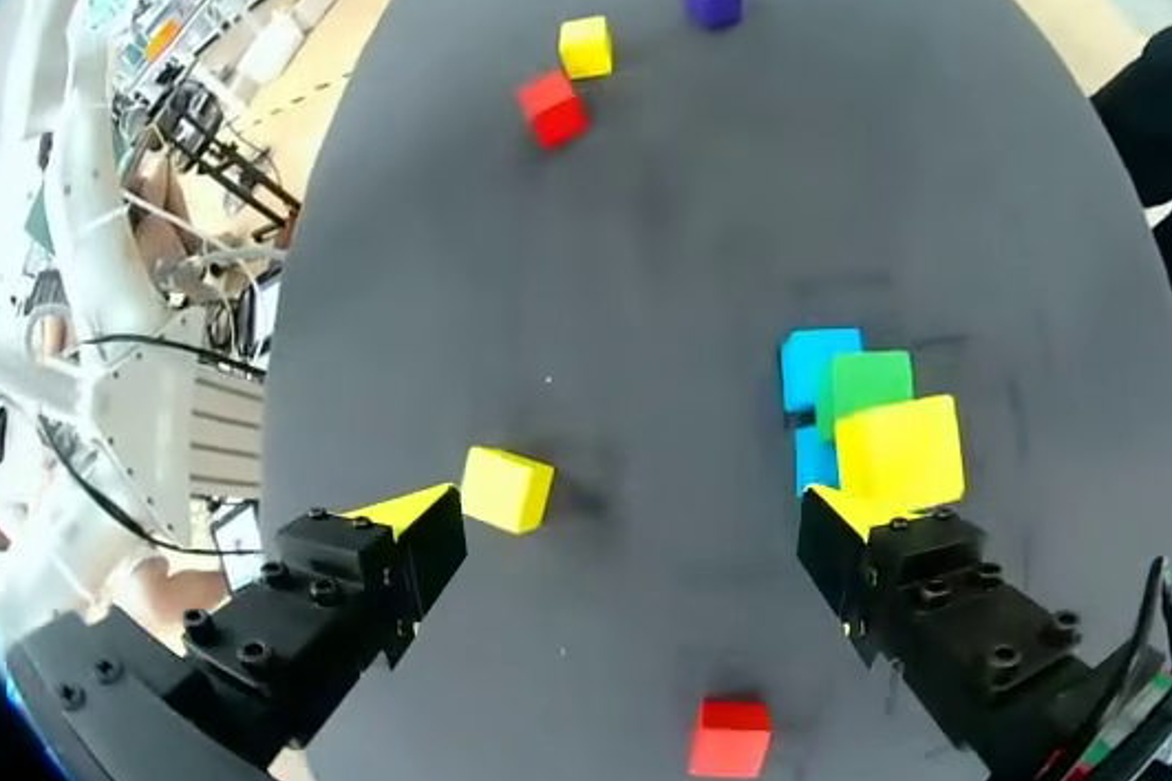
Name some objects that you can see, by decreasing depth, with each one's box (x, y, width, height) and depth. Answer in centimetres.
1. red cube: [519, 71, 68, 77], 23.8 cm
2. blue cube: [779, 327, 84, 88], 17.9 cm
3. blue cube: [795, 426, 44, 73], 16.9 cm
4. green cube: [817, 351, 97, 90], 14.5 cm

